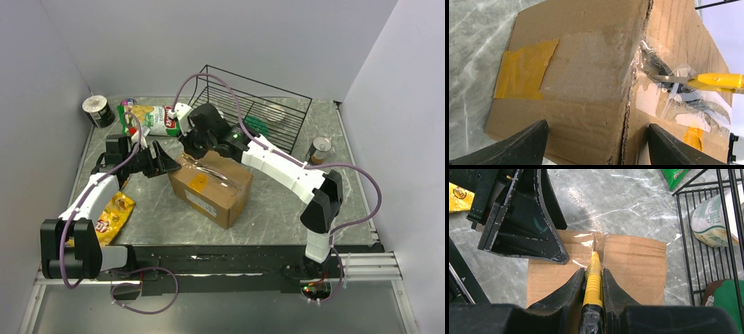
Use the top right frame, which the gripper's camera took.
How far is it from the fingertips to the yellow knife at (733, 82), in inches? 3.4 in.
